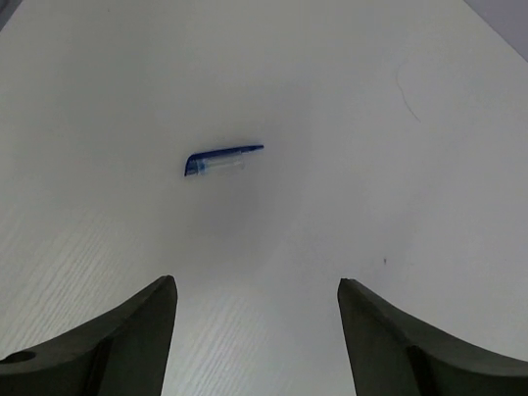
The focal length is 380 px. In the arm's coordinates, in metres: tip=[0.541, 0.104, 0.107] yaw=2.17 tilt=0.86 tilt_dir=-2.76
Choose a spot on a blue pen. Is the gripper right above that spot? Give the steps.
Blue pen: at (200, 164)
Spot straight below the gripper: (225, 265)
Gap right in the picture ~ -0.017 m
Gap up in the picture ~ 0.061 m
Picture right, in the arm's axes = (cos(yaw), sin(yaw)) = (cos(2.17), sin(2.17)) = (-0.564, 0.826)
Picture up, in the arm's axes = (-sin(yaw), cos(yaw)) = (-0.826, -0.564)
Move = gap right * picture right + gap up * picture up = -0.017 * (-0.564, 0.826) + 0.061 * (-0.826, -0.564) = (-0.041, -0.048) m
Goal = tip + move = (0.541, 0.104) + (-0.041, -0.048) = (0.500, 0.056) m
Distance to move = sqrt((-0.041)**2 + (-0.048)**2) = 0.063 m
Lined up (within 0.02 m)? 0.063 >= 0.02, so no
